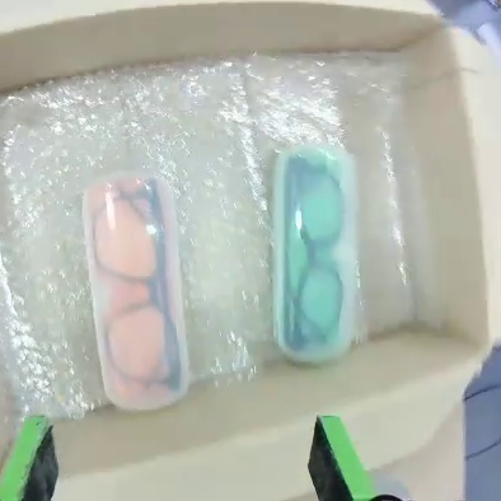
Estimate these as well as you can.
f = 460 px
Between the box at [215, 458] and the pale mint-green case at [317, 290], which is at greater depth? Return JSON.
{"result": "pale mint-green case"}
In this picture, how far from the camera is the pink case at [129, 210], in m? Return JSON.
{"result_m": 0.302}
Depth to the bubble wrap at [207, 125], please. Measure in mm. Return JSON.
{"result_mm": 309}
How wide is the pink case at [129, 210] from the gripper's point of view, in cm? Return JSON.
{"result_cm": 6.1}
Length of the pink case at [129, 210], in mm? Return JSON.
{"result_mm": 160}
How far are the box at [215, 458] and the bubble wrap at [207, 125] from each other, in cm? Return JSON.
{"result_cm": 22.3}
